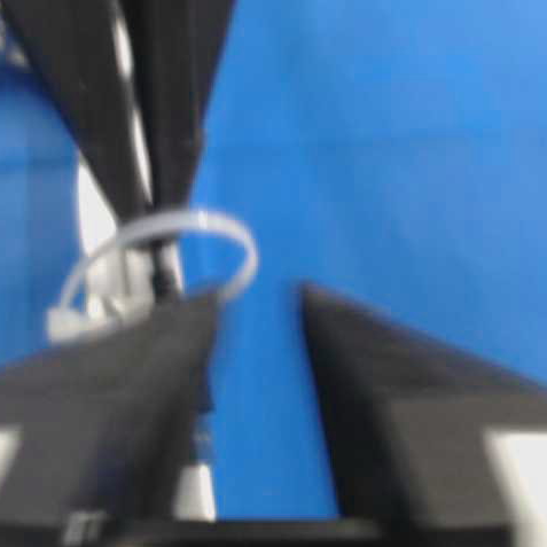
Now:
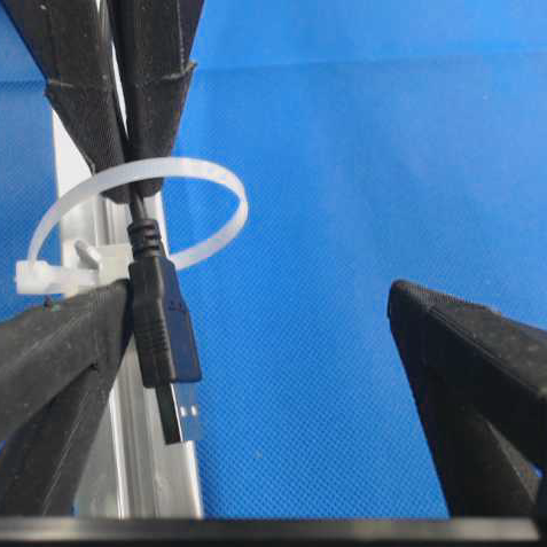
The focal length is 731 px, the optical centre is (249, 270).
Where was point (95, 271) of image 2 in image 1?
[119, 319]
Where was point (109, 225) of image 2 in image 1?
[130, 279]
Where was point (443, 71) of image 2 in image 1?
[438, 147]
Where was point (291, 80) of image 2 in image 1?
[298, 156]
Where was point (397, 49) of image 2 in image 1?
[395, 128]
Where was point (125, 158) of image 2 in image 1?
[147, 212]
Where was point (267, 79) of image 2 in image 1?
[276, 155]
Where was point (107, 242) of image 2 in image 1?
[128, 295]
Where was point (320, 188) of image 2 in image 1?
[325, 251]
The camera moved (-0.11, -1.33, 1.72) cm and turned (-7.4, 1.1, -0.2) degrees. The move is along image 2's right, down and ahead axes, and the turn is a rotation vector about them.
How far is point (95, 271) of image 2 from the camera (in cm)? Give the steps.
Same point in image 1: (119, 319)
Lens distortion: small
Corrected for the turn = (119, 319) rotated by (7.4, -1.1, 0.2) degrees = (104, 224)
Parallax in y = 224 - 271 = -47 px
Pixels from centre = 224 - 270 = -46 px
Depth = (focal length * move down - pixels from centre * move ahead) / parallax = (731 * (-1.33) - (-46) * 1.72) / (-47) = (-972.23 - (-79.12)) / (-47) = -893.11 / (-47) = 19.0 cm
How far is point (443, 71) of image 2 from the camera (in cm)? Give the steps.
Same point in image 1: (438, 147)
Lens distortion: small
Corrected for the turn = (438, 147) rotated by (7.4, -1.1, 0.2) degrees = (429, 49)
Parallax in y = 49 - 71 = -22 px
Pixels from centre = 49 - 270 = -221 px
Depth = (focal length * move down - pixels from centre * move ahead) / parallax = (731 * (-1.33) - (-221) * 1.72) / (-22) = (-972.23 - (-380.12)) / (-22) = -592.11 / (-22) = 26.9 cm
